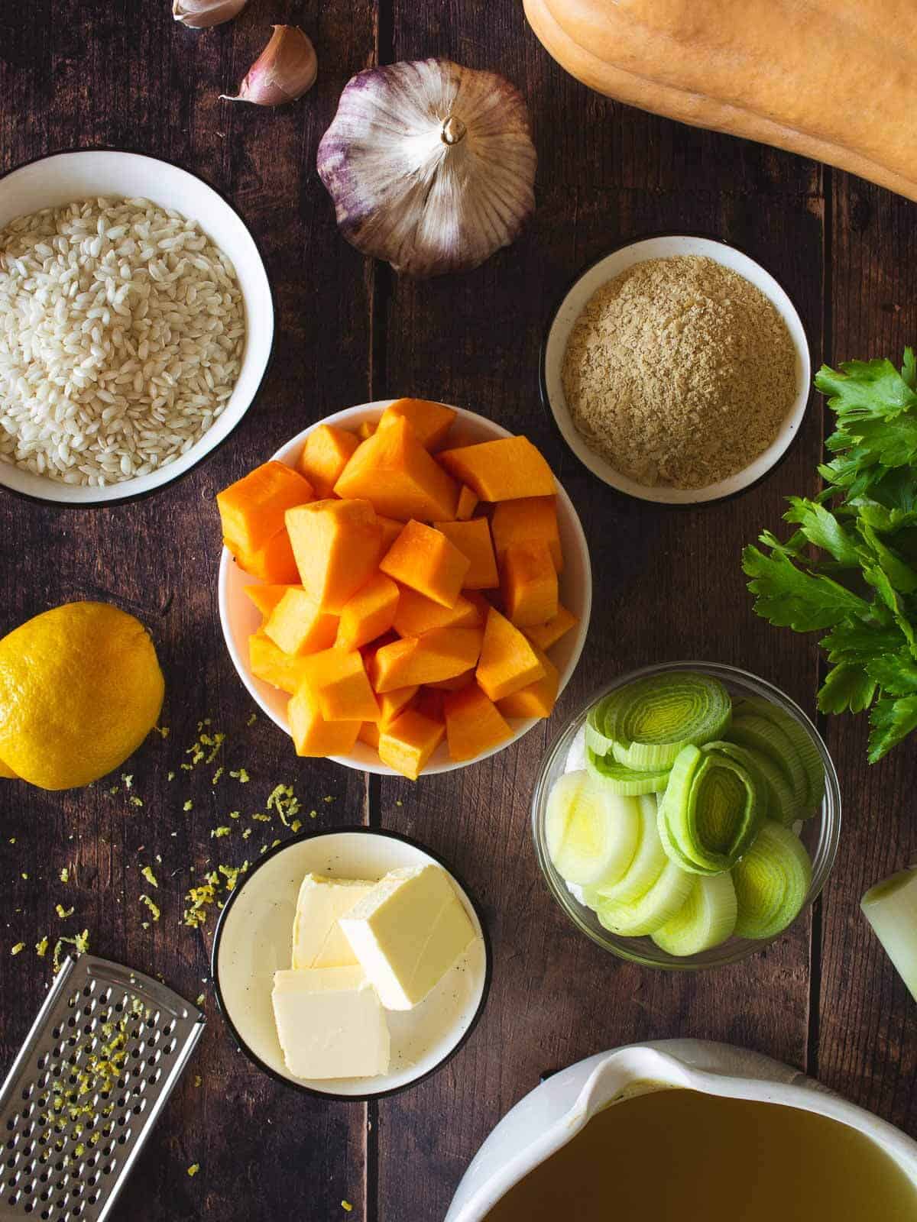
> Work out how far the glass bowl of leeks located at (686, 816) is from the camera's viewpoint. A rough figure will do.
Looks like 47 cm.
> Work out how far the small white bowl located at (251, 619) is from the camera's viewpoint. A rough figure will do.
Looks like 53 cm.
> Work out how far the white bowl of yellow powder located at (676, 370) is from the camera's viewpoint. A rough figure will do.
Looks like 53 cm.
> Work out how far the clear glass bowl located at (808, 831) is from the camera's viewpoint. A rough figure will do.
Looks like 53 cm.
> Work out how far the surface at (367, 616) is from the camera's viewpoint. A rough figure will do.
Looks like 50 cm.
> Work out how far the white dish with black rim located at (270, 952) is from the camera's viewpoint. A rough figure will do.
Looks like 57 cm.
